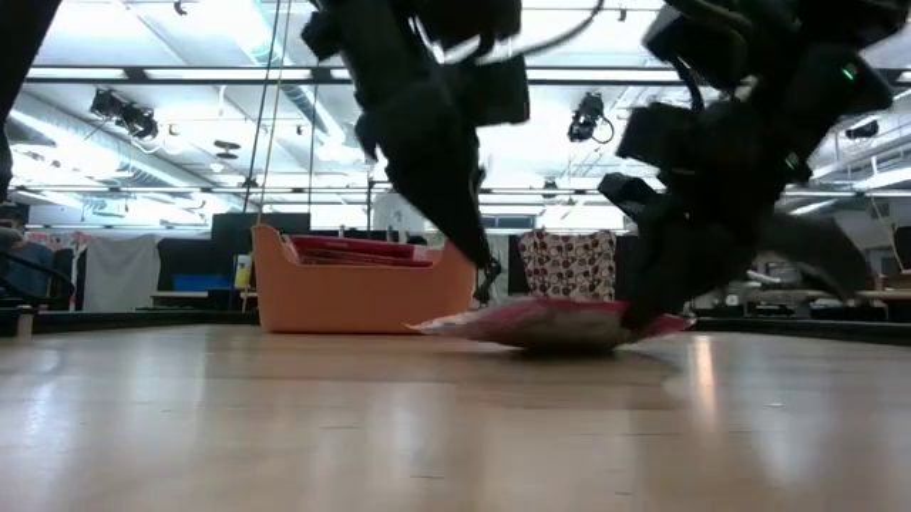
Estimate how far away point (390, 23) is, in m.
0.32
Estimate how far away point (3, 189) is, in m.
0.40
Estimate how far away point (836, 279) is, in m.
0.22
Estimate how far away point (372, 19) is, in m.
0.32
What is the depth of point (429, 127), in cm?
24.3
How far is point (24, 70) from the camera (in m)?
0.39
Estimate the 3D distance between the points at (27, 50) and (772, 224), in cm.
56.0
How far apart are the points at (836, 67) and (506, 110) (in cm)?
19.3
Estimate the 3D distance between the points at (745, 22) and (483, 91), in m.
0.15
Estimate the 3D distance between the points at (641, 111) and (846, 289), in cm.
13.9
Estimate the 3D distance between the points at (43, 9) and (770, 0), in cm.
53.7
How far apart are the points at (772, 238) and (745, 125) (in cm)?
6.1
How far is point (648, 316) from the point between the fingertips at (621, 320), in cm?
1.8
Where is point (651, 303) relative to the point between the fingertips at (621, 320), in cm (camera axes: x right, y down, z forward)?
1.5, -1.3, -1.2
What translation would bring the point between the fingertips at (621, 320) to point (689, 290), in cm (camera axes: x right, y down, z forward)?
3.9, -2.2, -1.6
